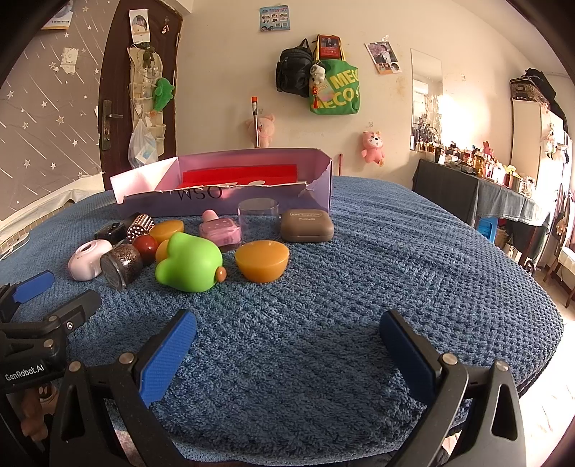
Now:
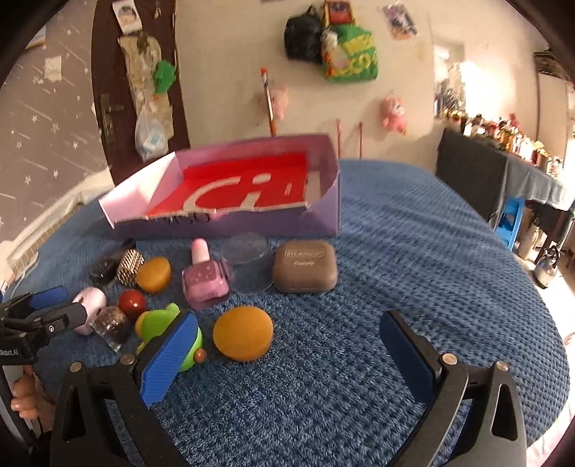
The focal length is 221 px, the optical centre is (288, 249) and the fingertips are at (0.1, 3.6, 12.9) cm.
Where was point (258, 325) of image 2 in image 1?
[276, 248]
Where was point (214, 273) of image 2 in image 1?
[230, 223]
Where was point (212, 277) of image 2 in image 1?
[229, 225]
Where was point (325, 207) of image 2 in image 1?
[319, 187]
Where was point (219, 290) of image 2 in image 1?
[234, 236]
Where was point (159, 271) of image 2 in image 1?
[173, 227]
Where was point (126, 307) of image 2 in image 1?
[140, 247]
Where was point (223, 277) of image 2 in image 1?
[238, 226]
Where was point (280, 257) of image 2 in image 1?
[286, 216]
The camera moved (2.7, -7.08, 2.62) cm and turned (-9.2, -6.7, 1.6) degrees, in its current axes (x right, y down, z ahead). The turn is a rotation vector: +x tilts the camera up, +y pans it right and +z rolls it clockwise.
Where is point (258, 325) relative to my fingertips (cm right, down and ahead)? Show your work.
Same point in image 1: (276, 248)
Lens distortion: small
Corrected for the turn = (276, 248) rotated by (9.2, 6.7, -1.6) degrees = (301, 212)
Shift in y = 212 - 325 = -113 px
Pixels from centre = 212 - 249 = -37 px
Depth = (focal length * move down - pixels from centre * move ahead) / shift = (221 * (-7.08) - (-37) * 2.62) / (-113) = (-1564.68 - (-96.94)) / (-113) = -1467.74 / (-113) = 13.0 cm
Right of the camera: about -1.8 cm
Down from the camera: about 4.6 cm
Offset = (right, down, depth) - fingertips = (-1.8, 4.6, 13.0) - (0.1, 3.6, 12.9) = (-1.9, 1.0, 0.1) cm
Between the fingers? yes
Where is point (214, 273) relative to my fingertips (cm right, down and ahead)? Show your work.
Same point in image 1: (230, 223)
Lens distortion: small
Corrected for the turn = (230, 223) rotated by (9.2, 6.7, -1.6) degrees = (254, 188)
Shift in y = 188 - 273 = -85 px
Pixels from centre = 188 - 249 = -61 px
Depth = (focal length * move down - pixels from centre * move ahead) / shift = (221 * (-7.08) - (-61) * 2.62) / (-85) = (-1564.68 - (-159.82)) / (-85) = -1404.86 / (-85) = 16.5 cm
Right of the camera: about -5.8 cm
Down from the camera: about 1.8 cm
Offset = (right, down, depth) - fingertips = (-5.8, 1.8, 16.5) - (0.1, 3.6, 12.9) = (-5.9, -1.8, 3.6) cm
Between the fingers? no
